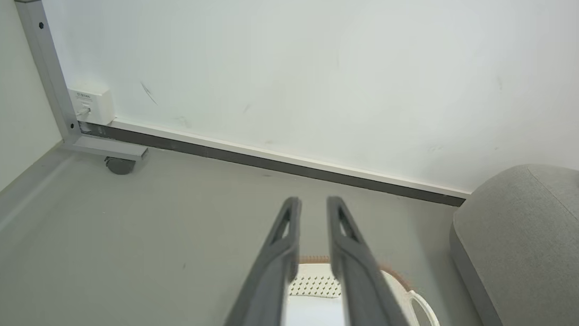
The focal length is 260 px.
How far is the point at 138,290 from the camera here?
48.4cm

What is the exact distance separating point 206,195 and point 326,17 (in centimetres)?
52.7

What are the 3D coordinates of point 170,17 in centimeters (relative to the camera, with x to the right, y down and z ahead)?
(-26.8, -32.9, 62.2)

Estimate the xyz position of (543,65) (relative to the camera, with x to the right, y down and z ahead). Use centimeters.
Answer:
(64.0, -25.1, 60.5)

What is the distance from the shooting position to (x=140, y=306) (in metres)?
0.464

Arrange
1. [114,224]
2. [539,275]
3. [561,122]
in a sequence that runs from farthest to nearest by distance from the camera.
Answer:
[561,122]
[114,224]
[539,275]

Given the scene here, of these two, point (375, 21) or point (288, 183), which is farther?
point (288, 183)

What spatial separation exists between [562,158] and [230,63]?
105.2 cm

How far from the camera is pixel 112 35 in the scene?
0.652 metres

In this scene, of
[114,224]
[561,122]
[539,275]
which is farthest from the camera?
[561,122]

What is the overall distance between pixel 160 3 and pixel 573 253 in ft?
3.065

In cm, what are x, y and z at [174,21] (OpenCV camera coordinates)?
(-26.2, -32.3, 62.7)

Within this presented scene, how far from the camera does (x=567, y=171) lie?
0.493 m

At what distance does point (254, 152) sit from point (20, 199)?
549 mm

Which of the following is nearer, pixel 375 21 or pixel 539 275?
pixel 539 275

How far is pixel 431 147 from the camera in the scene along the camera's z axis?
0.766m

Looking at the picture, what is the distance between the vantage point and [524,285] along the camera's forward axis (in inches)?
16.43

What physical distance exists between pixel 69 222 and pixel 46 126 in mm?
220

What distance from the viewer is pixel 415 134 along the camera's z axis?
29.32 inches

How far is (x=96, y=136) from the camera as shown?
30.67 inches

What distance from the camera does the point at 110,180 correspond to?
684 mm

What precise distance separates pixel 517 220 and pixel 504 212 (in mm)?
34

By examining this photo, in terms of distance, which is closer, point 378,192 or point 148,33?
point 148,33
